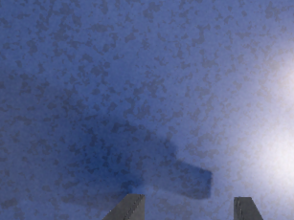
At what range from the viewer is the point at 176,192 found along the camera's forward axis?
151 millimetres

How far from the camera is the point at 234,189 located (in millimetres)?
152

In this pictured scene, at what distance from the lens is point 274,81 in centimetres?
14.7

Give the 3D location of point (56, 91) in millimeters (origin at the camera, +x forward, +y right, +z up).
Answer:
(145, -39, 9)

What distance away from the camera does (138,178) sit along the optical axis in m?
0.150

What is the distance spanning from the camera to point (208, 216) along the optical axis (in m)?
0.153

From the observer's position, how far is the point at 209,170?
15.1 cm

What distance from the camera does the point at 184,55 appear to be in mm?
144

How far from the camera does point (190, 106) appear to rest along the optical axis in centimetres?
14.7

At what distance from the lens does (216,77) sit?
14.6cm
